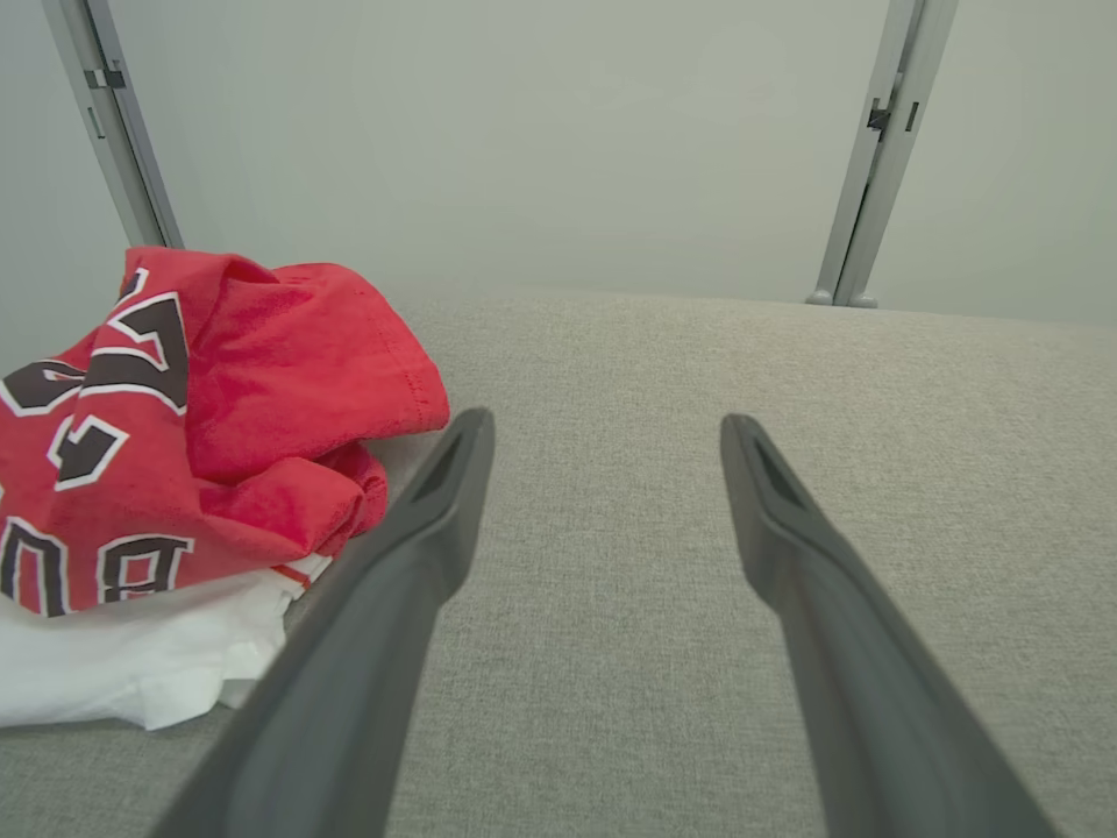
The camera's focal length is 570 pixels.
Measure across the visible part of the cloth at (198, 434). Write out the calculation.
Actual size ≈ 19.8 cm
Opposite edges: (14, 600), (367, 284)
Size in the image = √((367 − 14)² + (600 − 284)²) = 474 px
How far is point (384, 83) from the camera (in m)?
0.716
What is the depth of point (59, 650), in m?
0.194
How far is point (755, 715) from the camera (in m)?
0.203
